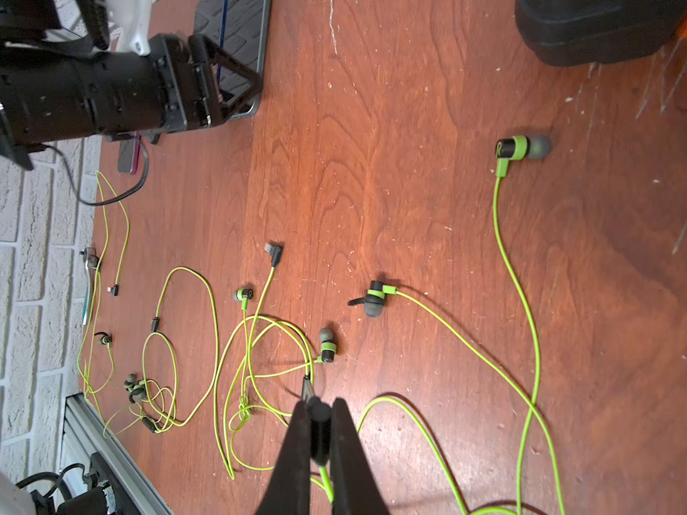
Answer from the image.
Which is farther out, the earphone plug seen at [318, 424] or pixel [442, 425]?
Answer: Pixel [442, 425].
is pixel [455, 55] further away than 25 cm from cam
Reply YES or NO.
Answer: NO.
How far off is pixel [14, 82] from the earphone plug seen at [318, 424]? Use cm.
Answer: 26.8 cm.
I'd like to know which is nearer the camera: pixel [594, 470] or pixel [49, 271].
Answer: Pixel [594, 470].
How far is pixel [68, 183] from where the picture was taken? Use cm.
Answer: 57.0 cm.
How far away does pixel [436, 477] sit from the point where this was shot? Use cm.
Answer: 18.7 cm.
